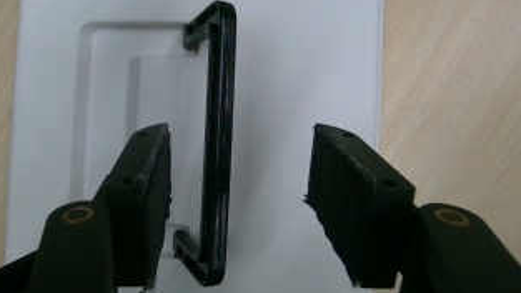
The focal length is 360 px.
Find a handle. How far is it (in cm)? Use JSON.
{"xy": [218, 135], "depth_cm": 12.8}
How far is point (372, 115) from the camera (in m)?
0.165
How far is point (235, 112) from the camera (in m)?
0.172
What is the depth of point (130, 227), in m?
0.075
